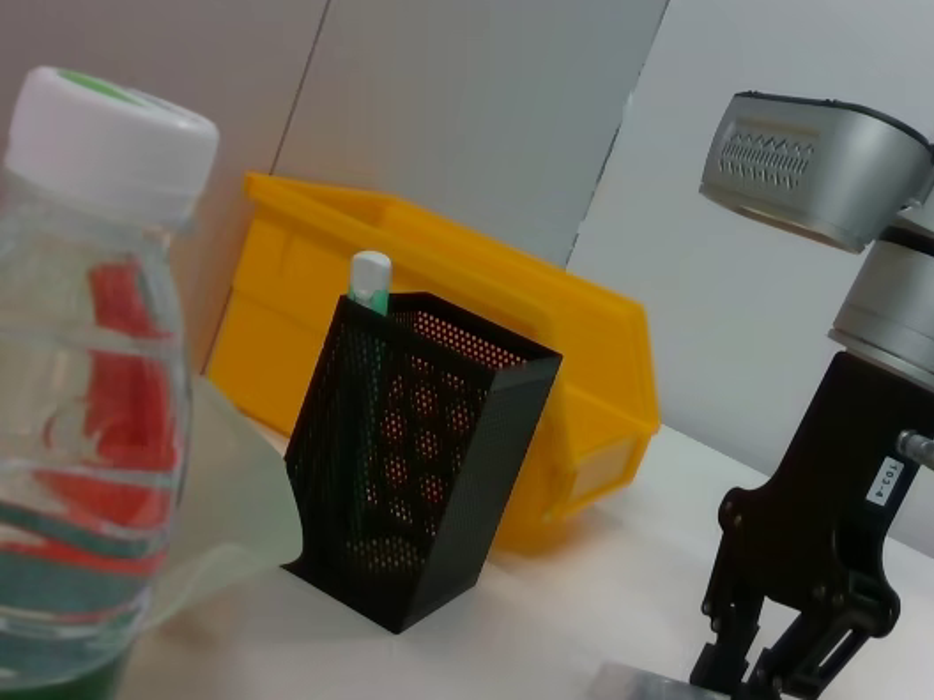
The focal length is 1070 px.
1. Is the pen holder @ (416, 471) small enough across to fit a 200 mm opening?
yes
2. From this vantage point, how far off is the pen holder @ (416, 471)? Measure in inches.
15.7 in
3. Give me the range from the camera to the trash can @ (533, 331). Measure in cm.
48.3 cm
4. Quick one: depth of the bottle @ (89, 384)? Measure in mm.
185 mm
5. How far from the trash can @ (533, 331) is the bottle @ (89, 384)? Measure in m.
0.305 m
